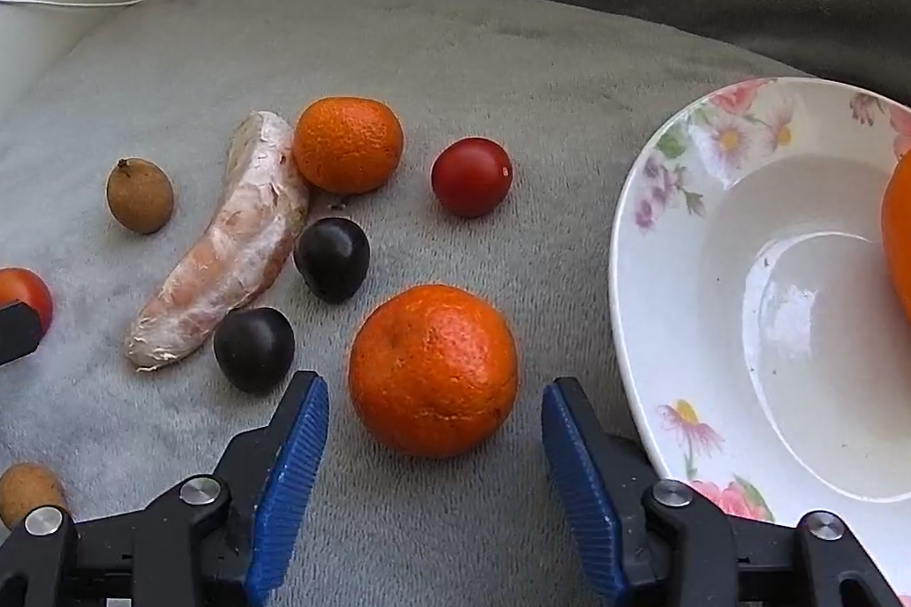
Input: If a detector's box slid from the peeled pomelo segment onto the cherry tomato at pixel x=472, y=176 by mistake, did it slide right or left?
Output: right
Input: A cursor meant for the peeled pomelo segment was placed on the cherry tomato at pixel x=472, y=176 by mistake. Which direction, as seen in this photo, corrects it: right or left?
Output: left
